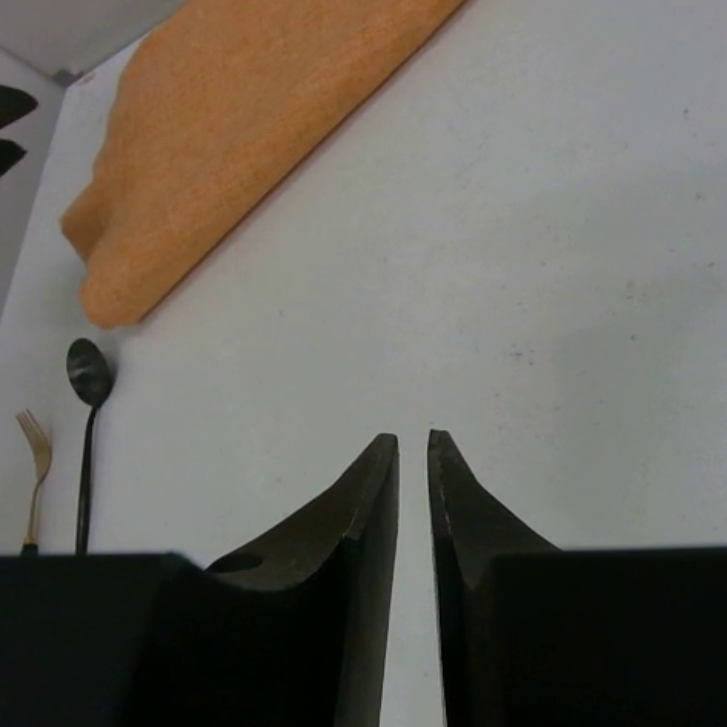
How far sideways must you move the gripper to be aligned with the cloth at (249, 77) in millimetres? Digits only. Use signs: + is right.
-128
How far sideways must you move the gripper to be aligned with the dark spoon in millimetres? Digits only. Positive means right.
-255
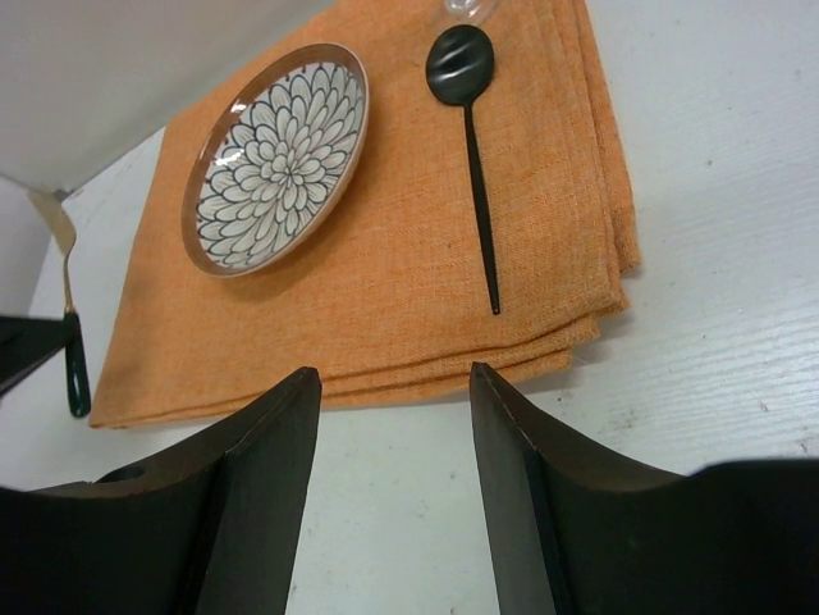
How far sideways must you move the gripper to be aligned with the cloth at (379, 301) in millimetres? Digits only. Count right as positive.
-14
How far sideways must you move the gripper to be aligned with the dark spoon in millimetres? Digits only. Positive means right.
39
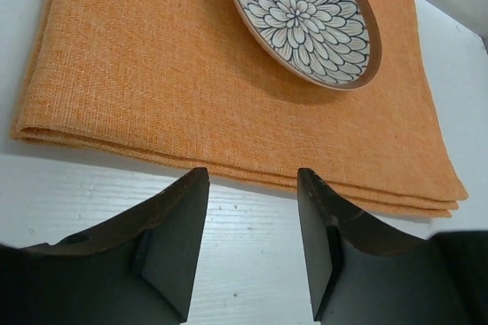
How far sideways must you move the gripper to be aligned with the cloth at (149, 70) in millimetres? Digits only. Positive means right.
-81
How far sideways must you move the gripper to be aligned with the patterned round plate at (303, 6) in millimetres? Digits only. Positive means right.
42
